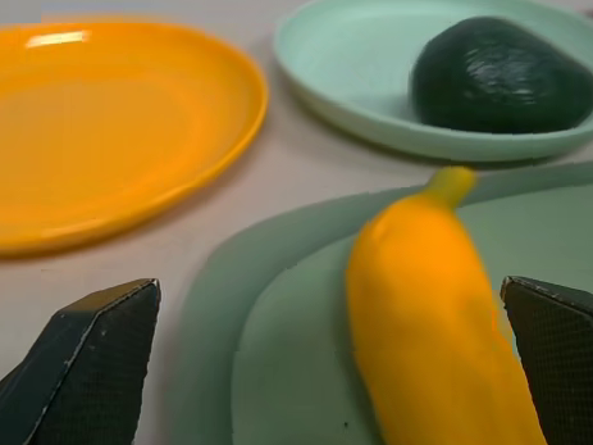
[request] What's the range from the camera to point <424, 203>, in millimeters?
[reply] ~155mm
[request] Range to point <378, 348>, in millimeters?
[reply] ~125mm
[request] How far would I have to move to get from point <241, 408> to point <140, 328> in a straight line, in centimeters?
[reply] ~5.5cm
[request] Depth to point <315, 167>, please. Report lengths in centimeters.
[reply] ~23.6cm
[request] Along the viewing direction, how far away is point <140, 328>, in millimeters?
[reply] ~89mm
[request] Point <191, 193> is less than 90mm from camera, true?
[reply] no
